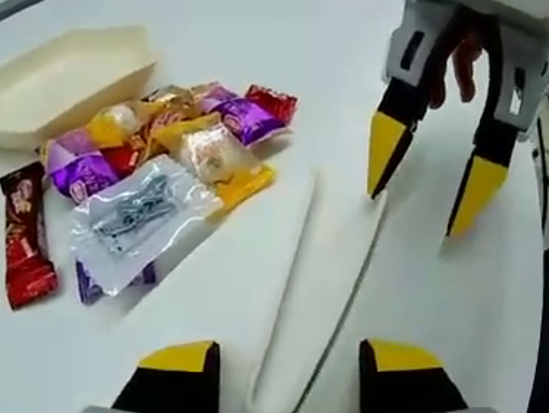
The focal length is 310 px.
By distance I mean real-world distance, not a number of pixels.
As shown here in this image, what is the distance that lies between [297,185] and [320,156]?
0.116 feet

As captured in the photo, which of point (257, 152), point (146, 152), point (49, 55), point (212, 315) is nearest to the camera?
point (212, 315)

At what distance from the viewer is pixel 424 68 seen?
146 mm

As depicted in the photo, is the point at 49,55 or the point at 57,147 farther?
the point at 49,55

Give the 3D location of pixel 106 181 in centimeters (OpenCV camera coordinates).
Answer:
(-9.6, -1.4, 15.8)

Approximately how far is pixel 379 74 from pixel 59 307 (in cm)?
36.6

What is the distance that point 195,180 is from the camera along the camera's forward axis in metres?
0.173

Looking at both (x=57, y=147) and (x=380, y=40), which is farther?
(x=380, y=40)

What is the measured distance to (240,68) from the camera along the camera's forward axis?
286 millimetres

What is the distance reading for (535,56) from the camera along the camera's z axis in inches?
4.21

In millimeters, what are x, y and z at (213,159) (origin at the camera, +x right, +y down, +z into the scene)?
(-36, -27, 177)

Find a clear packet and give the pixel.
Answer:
(140, 215)

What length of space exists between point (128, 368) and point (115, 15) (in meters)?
0.525

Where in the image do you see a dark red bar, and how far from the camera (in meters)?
(27,234), 0.132 meters

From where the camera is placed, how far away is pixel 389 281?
15.7cm

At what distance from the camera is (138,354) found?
119mm

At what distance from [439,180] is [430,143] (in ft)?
0.157

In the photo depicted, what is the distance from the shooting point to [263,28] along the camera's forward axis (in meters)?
0.371

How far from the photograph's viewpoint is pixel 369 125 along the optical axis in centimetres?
24.8

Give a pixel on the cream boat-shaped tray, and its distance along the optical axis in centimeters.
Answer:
(56, 83), 24.4 centimeters
